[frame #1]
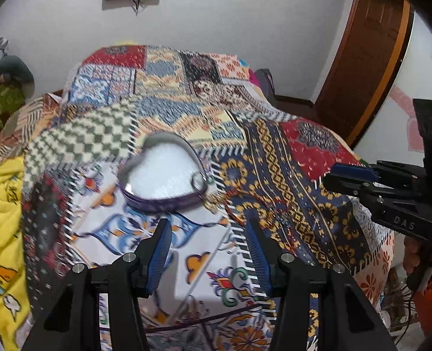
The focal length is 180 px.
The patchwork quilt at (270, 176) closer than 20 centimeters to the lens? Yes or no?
no
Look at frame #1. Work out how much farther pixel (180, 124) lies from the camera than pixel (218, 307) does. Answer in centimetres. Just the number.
13.9
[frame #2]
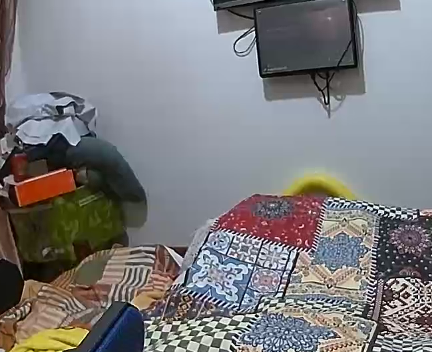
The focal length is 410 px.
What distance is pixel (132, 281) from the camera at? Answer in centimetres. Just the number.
128.7
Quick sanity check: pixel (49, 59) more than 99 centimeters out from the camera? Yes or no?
yes
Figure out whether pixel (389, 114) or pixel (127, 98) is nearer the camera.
pixel (389, 114)
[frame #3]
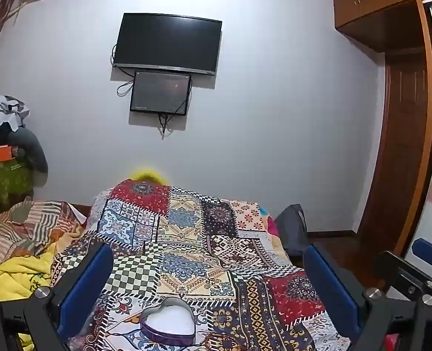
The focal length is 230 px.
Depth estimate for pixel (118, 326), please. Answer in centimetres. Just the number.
31.1
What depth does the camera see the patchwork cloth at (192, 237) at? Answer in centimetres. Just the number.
81.3
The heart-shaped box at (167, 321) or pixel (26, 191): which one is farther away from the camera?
pixel (26, 191)
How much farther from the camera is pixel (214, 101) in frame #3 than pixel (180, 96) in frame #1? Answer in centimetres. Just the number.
121.7
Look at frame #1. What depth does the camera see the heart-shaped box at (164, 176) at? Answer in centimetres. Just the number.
20.2
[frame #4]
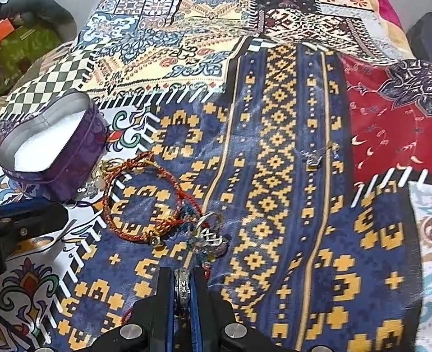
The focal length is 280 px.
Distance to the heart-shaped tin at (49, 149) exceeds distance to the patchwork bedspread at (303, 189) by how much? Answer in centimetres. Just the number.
3.0
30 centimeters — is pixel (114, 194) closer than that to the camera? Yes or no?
yes
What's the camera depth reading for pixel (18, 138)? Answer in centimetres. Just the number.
21.4
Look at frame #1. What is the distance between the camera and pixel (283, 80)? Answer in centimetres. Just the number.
167.1
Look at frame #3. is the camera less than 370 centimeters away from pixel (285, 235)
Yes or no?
yes
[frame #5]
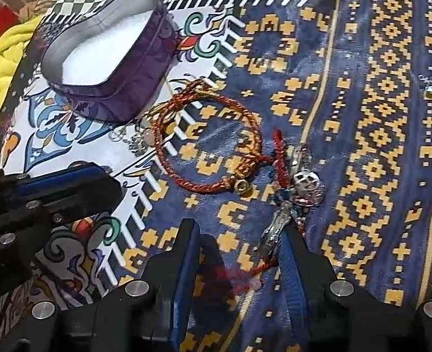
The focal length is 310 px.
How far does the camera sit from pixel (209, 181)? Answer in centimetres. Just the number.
14.7
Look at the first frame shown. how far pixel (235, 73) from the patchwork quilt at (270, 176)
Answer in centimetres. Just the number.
57.8
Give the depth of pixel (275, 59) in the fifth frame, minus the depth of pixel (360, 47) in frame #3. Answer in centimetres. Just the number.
-151.1
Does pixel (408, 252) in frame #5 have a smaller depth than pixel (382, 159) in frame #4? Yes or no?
yes
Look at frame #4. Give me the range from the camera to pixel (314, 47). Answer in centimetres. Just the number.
22.9
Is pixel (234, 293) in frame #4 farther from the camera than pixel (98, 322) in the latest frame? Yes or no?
yes
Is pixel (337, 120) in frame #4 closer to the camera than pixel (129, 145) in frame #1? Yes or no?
yes
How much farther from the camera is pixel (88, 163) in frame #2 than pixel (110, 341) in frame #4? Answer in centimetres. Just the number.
179.7
